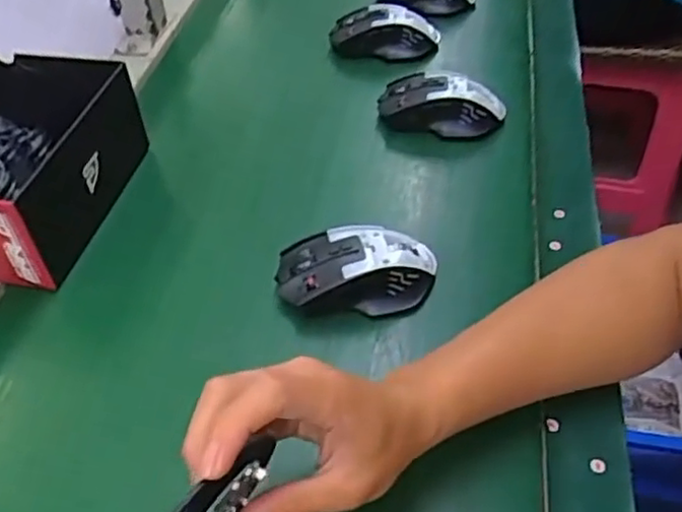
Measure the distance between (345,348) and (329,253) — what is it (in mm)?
71

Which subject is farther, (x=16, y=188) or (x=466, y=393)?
(x=16, y=188)

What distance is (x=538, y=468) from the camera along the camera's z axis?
420mm

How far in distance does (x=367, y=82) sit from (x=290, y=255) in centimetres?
30.5

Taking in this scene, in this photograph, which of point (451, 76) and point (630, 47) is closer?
point (451, 76)

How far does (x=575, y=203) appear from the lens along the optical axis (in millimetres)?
571

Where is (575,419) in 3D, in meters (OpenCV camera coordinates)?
(0.147, 0.102, 0.432)

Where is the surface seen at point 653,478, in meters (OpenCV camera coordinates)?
(0.436, 0.312, 0.971)

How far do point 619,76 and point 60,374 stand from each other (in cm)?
114.0

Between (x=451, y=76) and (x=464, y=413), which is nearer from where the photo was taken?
(x=464, y=413)

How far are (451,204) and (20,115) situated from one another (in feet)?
1.320

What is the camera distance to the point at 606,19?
125.1 cm

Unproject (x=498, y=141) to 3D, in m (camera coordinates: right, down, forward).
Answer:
(0.144, -0.104, 0.631)

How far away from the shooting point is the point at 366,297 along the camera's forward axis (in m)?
0.487

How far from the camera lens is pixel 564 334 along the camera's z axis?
0.419 meters

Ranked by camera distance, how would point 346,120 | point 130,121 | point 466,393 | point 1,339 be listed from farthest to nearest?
point 346,120
point 130,121
point 1,339
point 466,393

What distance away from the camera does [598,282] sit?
43.2cm

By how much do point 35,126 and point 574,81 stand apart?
1.702 ft

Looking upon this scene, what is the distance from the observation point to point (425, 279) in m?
0.504

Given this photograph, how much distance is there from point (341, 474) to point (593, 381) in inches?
7.38

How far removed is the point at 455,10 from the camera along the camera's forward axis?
2.626 feet

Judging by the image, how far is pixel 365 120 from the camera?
744mm

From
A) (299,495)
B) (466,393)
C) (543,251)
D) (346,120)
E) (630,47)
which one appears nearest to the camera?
(299,495)
